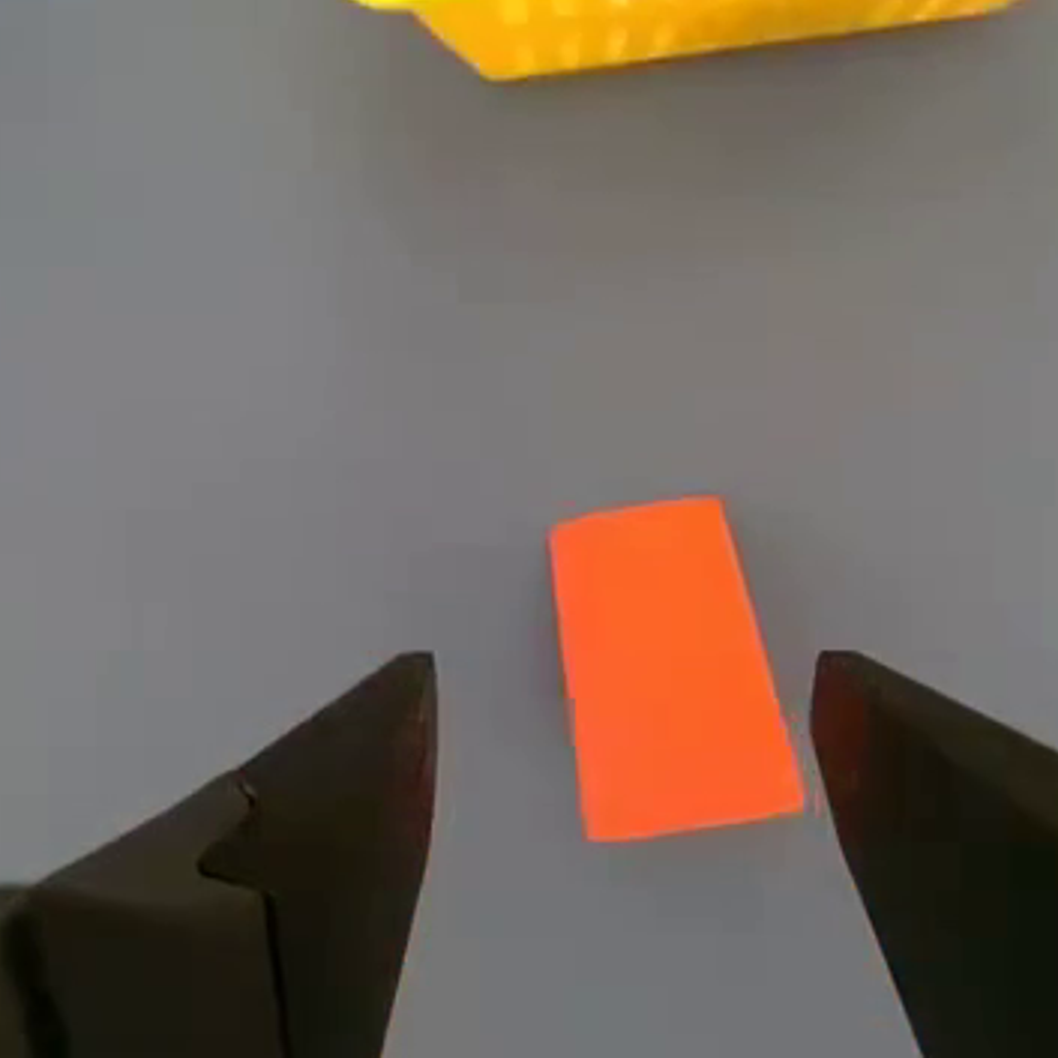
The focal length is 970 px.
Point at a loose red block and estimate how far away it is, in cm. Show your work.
Pixel: (672, 666)
Opposite edges: (564, 685), (765, 651)
Apparent size = √((765 - 564)² + (685 - 651)²) = 204 px
Real size ≈ 2.9 cm
Distance = focal length · real size / apparent size = 970 · 2.9 / 204 = 13.8 cm
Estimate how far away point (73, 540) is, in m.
0.176
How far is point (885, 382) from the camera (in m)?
0.162
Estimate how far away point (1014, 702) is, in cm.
16.0
